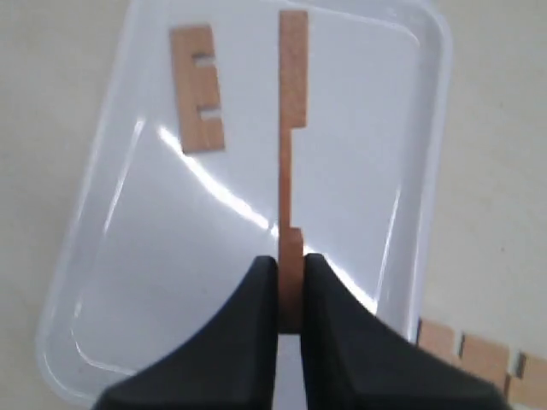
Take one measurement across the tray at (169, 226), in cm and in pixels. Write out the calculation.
Real span ≈ 19.8 cm
Edge pixels: (84, 182), (429, 225)
Apparent span = sqrt((429 - 84)^2 + (225 - 182)^2) = 348 px
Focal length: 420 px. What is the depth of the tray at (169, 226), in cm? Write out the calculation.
Depth = focal length * real span / apparent span = 420 * 19.8 / 348 = 23.9 cm
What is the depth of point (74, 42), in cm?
26.4
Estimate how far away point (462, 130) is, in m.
0.256
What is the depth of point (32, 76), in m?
0.259
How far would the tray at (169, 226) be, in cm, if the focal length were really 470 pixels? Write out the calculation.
Depth = focal length * real span / apparent span = 470 * 19.8 / 348 = 26.7 cm
